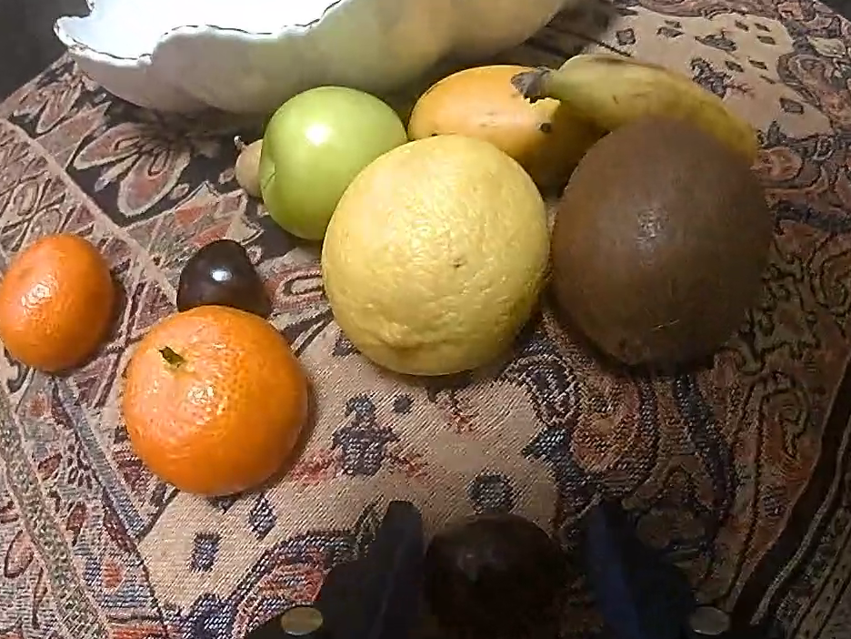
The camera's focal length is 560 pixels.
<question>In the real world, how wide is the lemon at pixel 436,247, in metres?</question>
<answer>0.050 meters.</answer>
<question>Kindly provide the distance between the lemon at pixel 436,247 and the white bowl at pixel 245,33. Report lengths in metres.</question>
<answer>0.102 meters.</answer>
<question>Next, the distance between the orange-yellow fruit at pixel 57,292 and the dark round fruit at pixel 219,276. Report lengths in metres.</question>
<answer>0.057 meters.</answer>
